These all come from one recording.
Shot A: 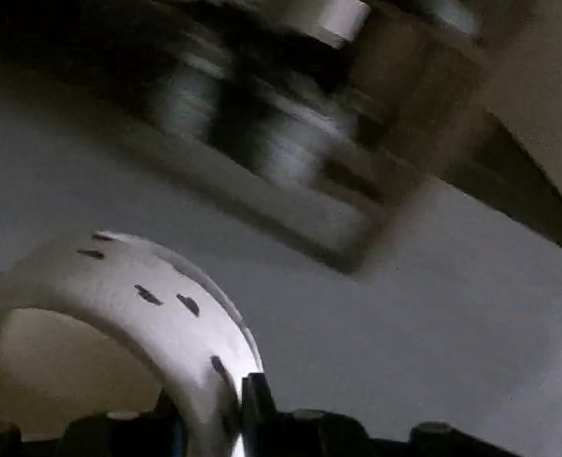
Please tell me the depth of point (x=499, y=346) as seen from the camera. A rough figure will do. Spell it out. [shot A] Sixty-five centimetres.
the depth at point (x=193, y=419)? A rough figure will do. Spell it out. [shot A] Eleven centimetres.
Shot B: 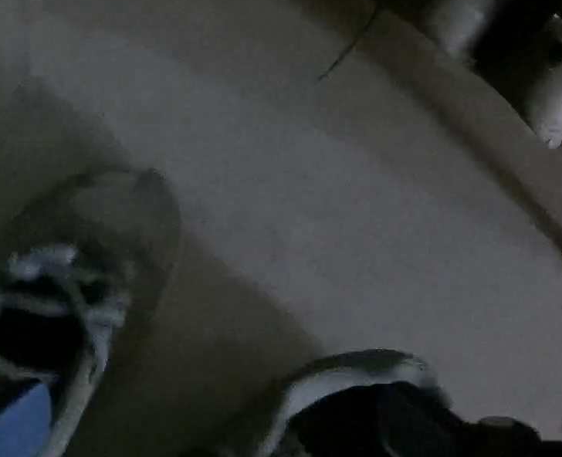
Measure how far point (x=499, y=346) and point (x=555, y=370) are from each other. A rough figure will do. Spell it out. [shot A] Eleven centimetres.
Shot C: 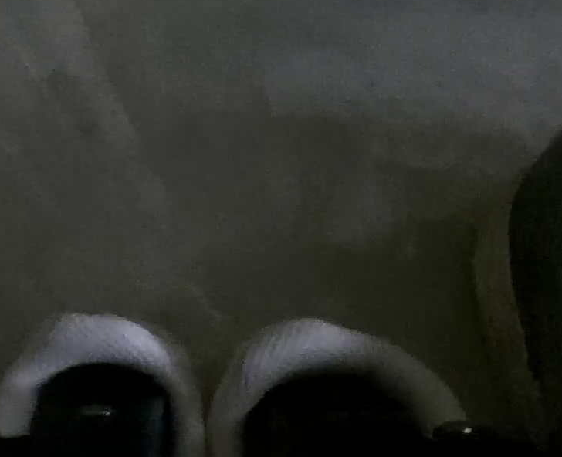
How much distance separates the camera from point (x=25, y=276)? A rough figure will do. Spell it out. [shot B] Twenty centimetres.
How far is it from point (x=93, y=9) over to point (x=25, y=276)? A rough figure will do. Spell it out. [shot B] Thirty-one centimetres.
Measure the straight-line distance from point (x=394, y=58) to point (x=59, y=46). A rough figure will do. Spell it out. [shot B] Thirty-one centimetres.
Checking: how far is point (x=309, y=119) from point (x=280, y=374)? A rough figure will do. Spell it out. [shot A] Twenty-one centimetres.
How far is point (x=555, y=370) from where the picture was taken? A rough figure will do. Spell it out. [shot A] Sixty-seven centimetres.
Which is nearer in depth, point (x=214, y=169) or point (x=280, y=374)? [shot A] Point (x=280, y=374).
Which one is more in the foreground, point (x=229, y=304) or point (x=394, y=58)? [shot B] Point (x=229, y=304).
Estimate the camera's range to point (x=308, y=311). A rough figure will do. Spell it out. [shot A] Fifty-four centimetres.
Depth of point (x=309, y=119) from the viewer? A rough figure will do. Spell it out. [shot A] Forty-five centimetres.
